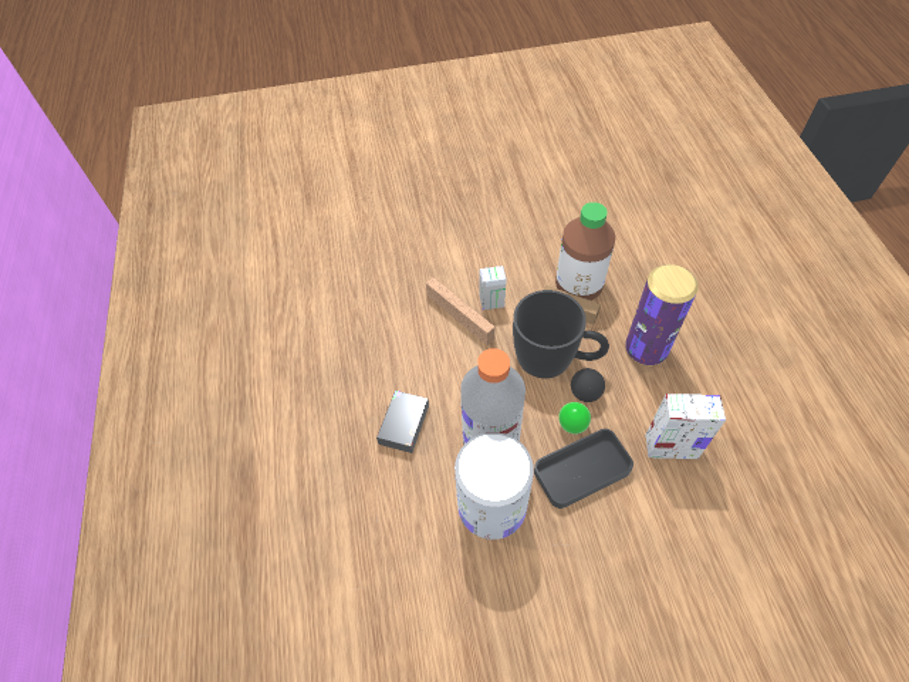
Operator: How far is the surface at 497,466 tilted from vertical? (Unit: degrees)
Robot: 90°
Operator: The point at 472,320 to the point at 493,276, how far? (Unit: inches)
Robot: 2.4 inches
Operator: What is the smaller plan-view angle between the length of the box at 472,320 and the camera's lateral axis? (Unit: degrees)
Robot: 46°
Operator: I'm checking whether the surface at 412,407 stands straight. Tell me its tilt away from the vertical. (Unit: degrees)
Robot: 90°
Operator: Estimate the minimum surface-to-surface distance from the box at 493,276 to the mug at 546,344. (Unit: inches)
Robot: 1.9 inches
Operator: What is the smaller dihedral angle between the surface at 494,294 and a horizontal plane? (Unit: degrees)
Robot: 90°
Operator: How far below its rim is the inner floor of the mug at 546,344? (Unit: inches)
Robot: 3.0 inches
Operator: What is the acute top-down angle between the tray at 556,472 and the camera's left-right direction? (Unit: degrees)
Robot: 26°
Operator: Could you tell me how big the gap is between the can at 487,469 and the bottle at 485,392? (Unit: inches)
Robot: 0.3 inches
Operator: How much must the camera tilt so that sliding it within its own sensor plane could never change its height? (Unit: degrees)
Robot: 34°
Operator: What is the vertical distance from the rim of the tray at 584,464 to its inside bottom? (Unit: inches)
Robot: 0.5 inches
